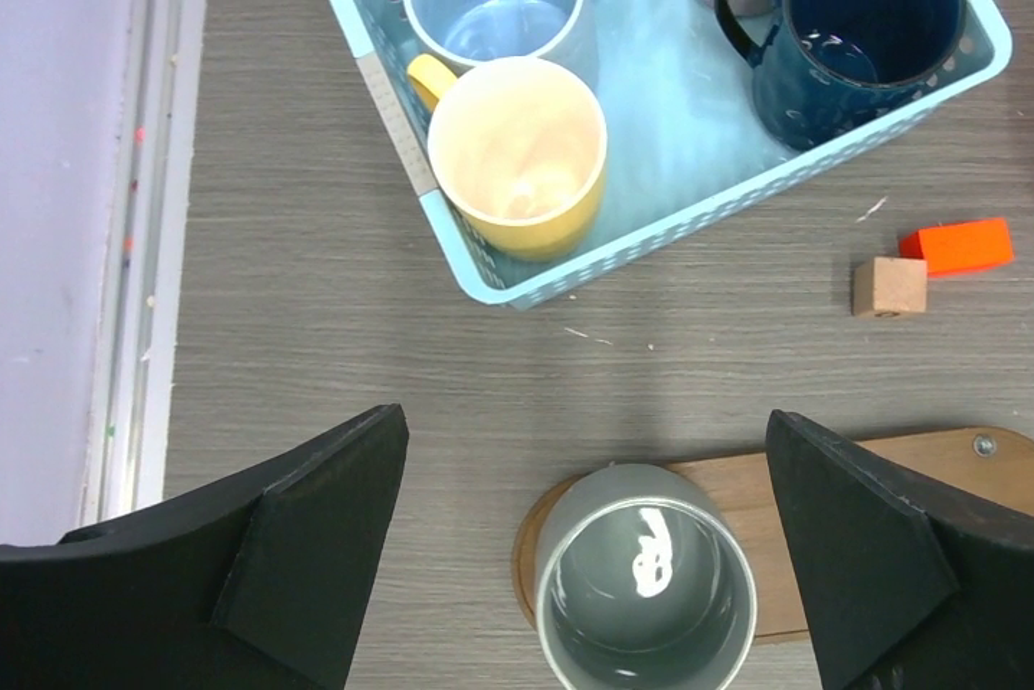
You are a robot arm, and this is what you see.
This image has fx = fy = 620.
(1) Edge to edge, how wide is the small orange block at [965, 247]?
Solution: 2.7 cm wide.
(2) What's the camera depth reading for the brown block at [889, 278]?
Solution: 34.5 cm or so.
